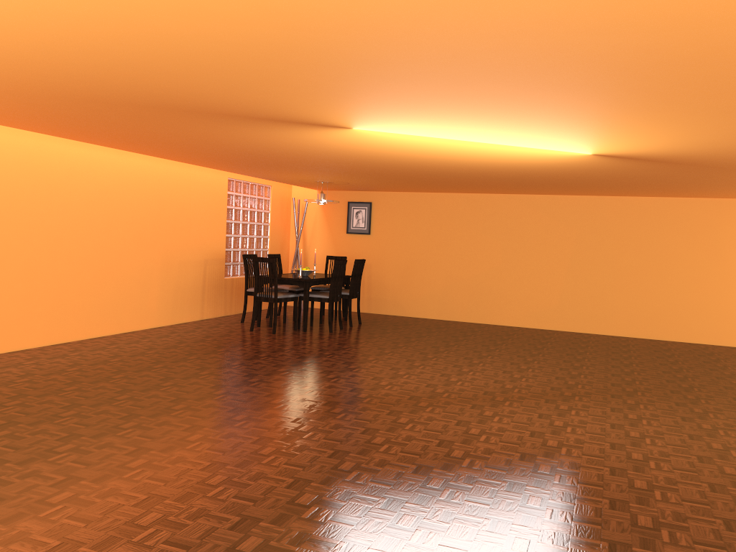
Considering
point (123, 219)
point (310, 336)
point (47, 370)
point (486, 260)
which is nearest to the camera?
point (47, 370)

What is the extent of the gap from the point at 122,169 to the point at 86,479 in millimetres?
4167

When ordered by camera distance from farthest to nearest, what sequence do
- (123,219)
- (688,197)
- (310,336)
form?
(688,197) → (310,336) → (123,219)

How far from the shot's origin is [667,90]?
263 centimetres

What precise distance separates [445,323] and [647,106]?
5514mm

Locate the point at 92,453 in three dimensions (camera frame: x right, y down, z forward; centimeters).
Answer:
(-127, 82, 293)

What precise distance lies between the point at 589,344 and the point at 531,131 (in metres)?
3.97

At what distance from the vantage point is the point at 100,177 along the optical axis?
5898 millimetres

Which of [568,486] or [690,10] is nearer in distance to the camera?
[690,10]

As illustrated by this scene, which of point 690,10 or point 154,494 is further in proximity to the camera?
point 154,494

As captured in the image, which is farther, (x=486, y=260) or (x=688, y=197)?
(x=486, y=260)

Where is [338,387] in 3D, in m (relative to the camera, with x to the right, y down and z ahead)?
(-0.21, 0.78, 4.45)

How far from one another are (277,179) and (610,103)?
531 centimetres

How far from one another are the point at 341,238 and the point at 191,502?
22.4 ft

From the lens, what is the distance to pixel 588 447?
11.1 ft

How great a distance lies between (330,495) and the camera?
8.48ft

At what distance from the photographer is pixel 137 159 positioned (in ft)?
20.8

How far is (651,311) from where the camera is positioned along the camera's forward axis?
7706 millimetres

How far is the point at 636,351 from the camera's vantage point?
22.1 ft

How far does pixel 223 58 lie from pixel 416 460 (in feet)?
6.51

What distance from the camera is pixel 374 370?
16.7 ft

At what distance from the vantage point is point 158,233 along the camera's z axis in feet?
22.0

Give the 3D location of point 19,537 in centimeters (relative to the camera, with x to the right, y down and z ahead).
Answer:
(-116, 87, 211)
